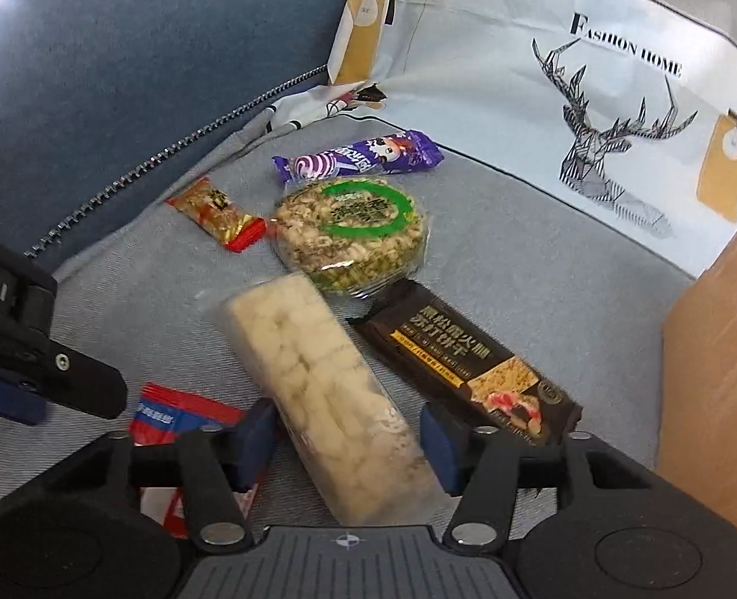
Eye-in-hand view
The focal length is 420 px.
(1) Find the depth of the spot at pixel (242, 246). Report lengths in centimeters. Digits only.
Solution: 23.2
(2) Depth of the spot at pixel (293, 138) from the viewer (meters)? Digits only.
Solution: 0.316
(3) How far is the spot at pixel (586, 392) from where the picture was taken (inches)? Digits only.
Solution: 7.8
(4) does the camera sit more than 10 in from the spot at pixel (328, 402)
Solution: no
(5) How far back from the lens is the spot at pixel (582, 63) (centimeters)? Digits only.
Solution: 33.8
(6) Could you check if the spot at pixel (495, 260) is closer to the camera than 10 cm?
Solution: no
